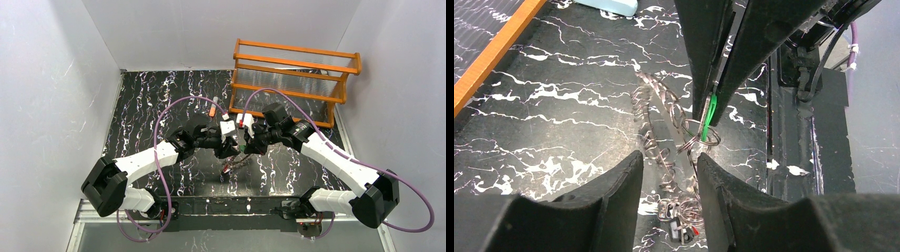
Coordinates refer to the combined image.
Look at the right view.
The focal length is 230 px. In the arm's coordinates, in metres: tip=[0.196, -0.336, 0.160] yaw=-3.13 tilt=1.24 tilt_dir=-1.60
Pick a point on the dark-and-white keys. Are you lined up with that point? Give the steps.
Dark-and-white keys: pixel (683, 231)
Spot straight below the gripper: (656, 182)
Gap right in the image ≈ 0.031 m
Gap up in the image ≈ -0.054 m
Image right, in the arm's axes = (cos(yaw), sin(yaw)) = (cos(-3.13), sin(-3.13)) = (-1.000, -0.012)
Image up, in the arm's axes = (-sin(yaw), cos(yaw)) = (0.012, -1.000)
Move = gap right · image right + gap up · image up = 0.031 · (-1.000, -0.012) + (-0.054) · (0.012, -1.000) = (-0.032, 0.054) m
Target = tip + move = (0.196, -0.336) + (-0.032, 0.054) = (0.164, -0.282) m
Length of the move = √((-0.032)² + 0.054²) = 0.063 m
Lined up (within 0.02 m)? 0.063 ≥ 0.02, so no
